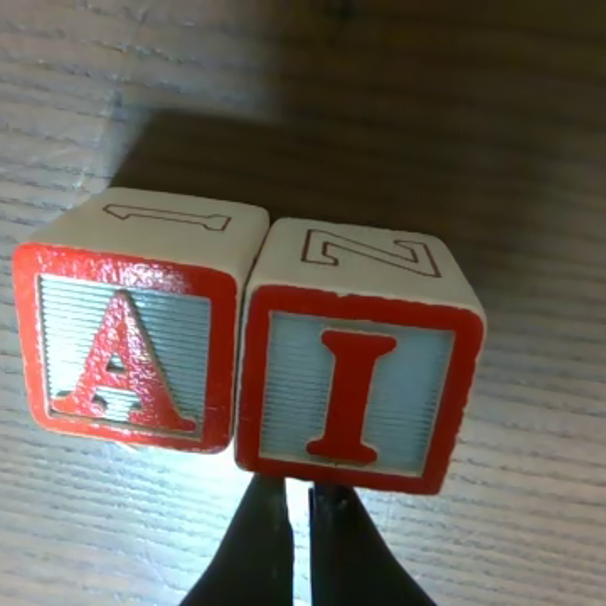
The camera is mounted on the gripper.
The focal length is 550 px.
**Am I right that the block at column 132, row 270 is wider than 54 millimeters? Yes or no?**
No

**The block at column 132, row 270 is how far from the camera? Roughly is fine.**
3 inches

